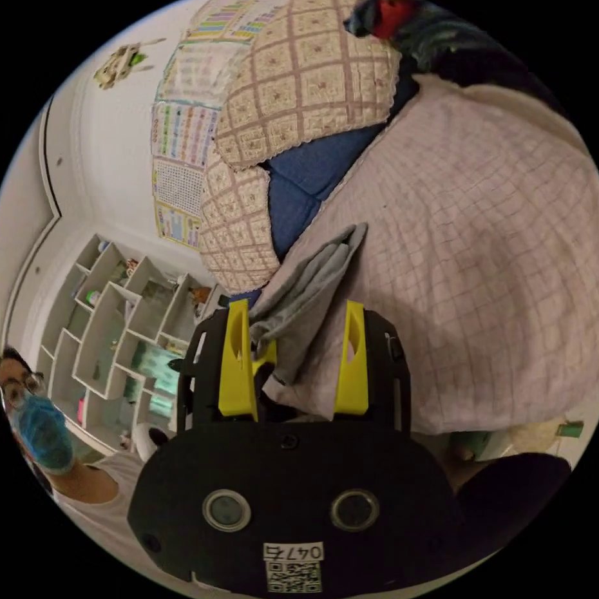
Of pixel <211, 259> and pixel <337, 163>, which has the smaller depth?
Looks like pixel <337, 163>.

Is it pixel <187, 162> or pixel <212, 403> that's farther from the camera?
Pixel <187, 162> is deeper.

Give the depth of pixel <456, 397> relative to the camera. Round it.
Maybe 11 centimetres.

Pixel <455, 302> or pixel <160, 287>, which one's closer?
Pixel <455, 302> is closer.

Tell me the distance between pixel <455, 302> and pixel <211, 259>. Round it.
Around 143 centimetres.

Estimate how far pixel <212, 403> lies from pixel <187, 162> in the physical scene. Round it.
My estimate is 163 centimetres.

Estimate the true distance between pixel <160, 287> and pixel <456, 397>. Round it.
Best guess: 301 centimetres.

